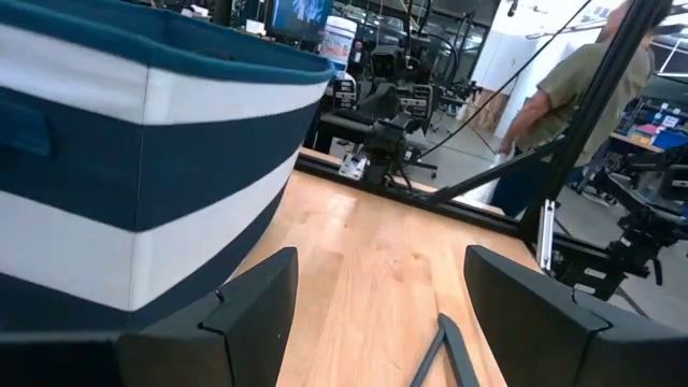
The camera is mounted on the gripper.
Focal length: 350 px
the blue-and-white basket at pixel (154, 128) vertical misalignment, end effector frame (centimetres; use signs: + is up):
3
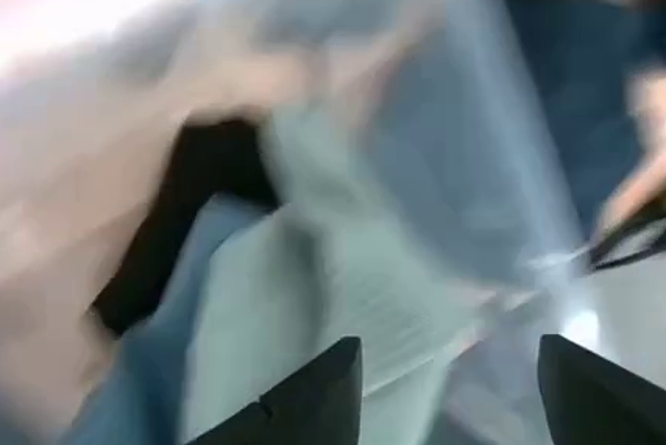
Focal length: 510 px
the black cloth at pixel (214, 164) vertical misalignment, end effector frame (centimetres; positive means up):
2
